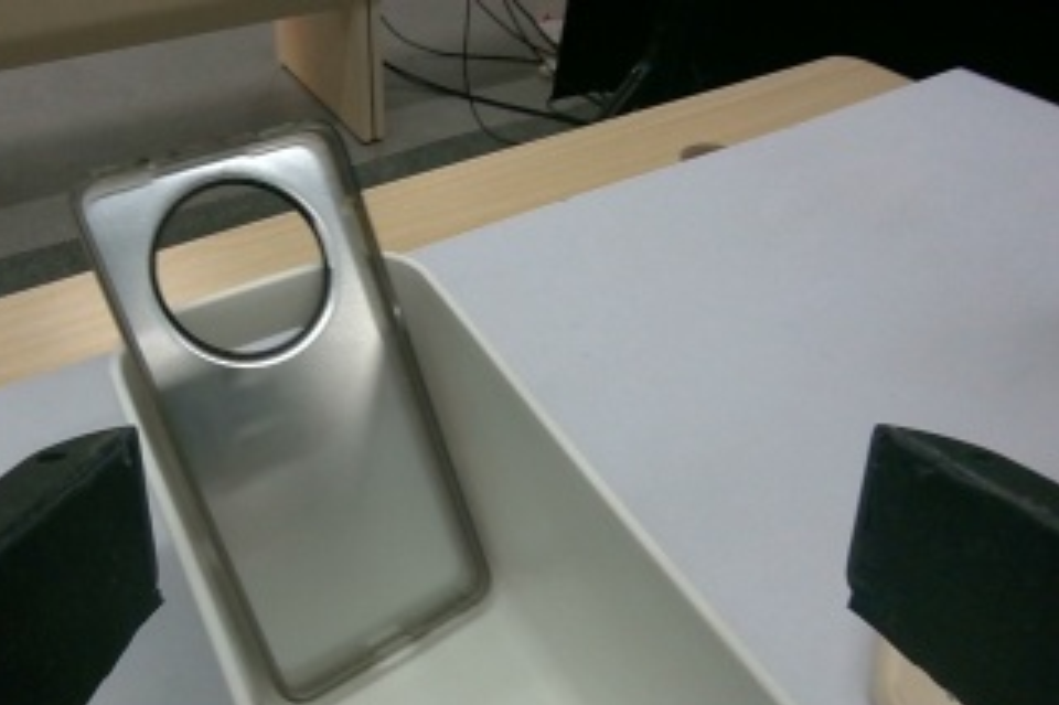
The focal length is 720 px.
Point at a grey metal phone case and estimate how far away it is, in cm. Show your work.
Location: (299, 425)
Edges: (202, 158), (377, 658)
Size in the image = sqrt((377 - 202)^2 + (658 - 158)^2) = 530 px
True size ≈ 16.4 cm
Distance from the camera = focal length * true size / size in the image = 720 * 16.4 / 530 = 22.3 cm
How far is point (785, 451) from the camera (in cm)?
30.2
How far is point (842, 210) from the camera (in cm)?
43.1
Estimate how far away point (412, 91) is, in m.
1.982
